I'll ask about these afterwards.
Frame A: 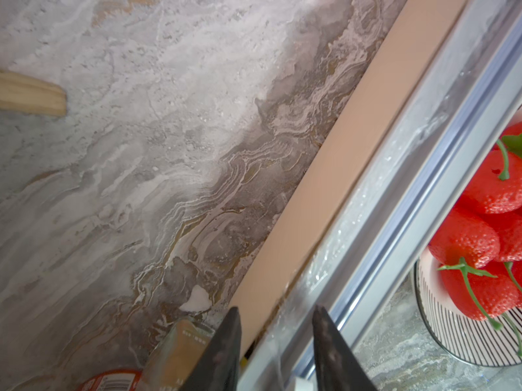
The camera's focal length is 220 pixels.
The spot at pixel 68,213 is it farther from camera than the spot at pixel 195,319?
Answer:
No.
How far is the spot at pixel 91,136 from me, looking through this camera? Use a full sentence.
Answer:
The estimated depth of the spot at pixel 91,136 from the camera is 13.0 cm.
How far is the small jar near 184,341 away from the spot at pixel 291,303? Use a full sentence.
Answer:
In the real scene, the small jar near 184,341 and the spot at pixel 291,303 are separated by 8.8 cm, point to point.
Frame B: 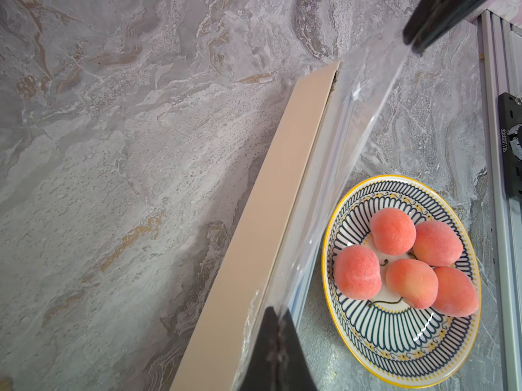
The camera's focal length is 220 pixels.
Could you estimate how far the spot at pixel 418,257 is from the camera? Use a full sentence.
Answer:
The camera is separated from the spot at pixel 418,257 by 25.2 cm.
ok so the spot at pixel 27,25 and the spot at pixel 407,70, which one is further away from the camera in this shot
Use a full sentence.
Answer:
Of the spot at pixel 27,25 and the spot at pixel 407,70, the one farther from the camera is the spot at pixel 407,70.
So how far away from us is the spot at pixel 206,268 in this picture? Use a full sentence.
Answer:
The depth at the spot at pixel 206,268 is 23.0 cm.
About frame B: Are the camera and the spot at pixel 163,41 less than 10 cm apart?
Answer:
No.
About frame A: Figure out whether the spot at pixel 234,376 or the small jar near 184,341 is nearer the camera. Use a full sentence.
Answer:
Of the small jar near 184,341 and the spot at pixel 234,376, the one in front from the camera's view is the spot at pixel 234,376.
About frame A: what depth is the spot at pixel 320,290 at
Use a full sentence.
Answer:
The spot at pixel 320,290 has a depth from the camera of 9.8 cm.
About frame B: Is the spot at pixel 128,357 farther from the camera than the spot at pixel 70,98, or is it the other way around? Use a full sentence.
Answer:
Looking at the spot at pixel 128,357 and the spot at pixel 70,98, the one further back is the spot at pixel 70,98.
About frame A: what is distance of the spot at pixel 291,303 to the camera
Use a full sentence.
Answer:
In camera coordinates, the spot at pixel 291,303 has a depth of 9.9 cm.
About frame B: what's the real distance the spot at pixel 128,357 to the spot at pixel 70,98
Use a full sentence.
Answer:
The spot at pixel 70,98 lies at a distance from the spot at pixel 128,357 of about 24.5 cm.
